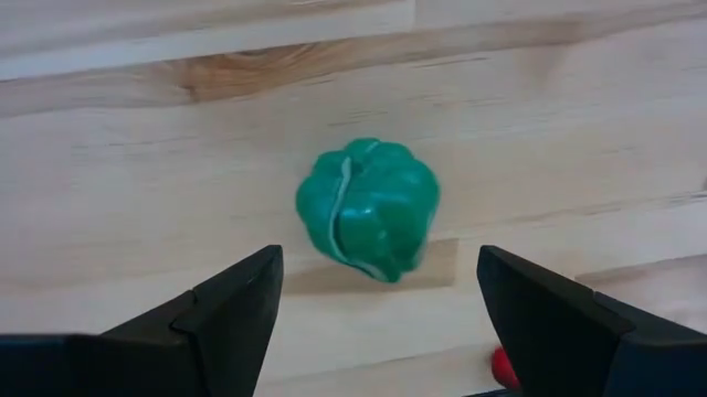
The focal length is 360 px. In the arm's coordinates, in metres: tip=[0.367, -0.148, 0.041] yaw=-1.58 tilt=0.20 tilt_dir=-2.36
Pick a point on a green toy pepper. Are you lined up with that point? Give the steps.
Green toy pepper: pixel (367, 209)
Spot straight below the gripper: (380, 239)
Offset right in the picture ~ -0.004 m
Offset up in the picture ~ 0.011 m
Picture right, in the arm's axes = (cos(yaw), sin(yaw)) = (cos(-1.58), sin(-1.58)) = (-0.009, -1.000)
Picture up, in the arm's axes = (-sin(yaw), cos(yaw)) = (1.000, -0.009)
Move = offset right * picture right + offset up * picture up = -0.004 * (-0.009, -1.000) + 0.011 * (1.000, -0.009) = (0.011, 0.004) m
Target = tip + move = (0.367, -0.148) + (0.011, 0.004) = (0.378, -0.144) m
Length of the move = sqrt(0.011**2 + 0.004**2) = 0.012 m
Lined up (within 0.02 m)? 0.012 < 0.02, so yes
